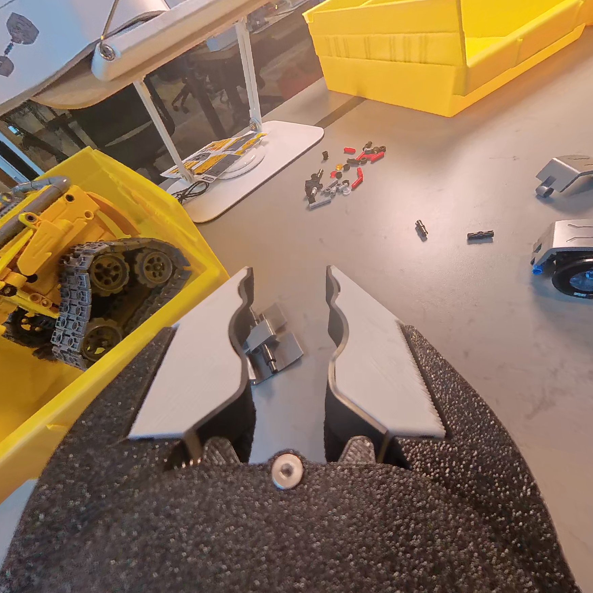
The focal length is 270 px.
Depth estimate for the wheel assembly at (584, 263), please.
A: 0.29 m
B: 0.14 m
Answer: B
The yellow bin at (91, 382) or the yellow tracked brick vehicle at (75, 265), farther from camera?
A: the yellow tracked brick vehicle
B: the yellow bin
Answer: A
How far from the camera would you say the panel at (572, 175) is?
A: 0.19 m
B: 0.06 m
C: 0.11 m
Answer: A
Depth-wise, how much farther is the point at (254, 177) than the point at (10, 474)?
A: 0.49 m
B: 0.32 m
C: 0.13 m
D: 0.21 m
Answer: D
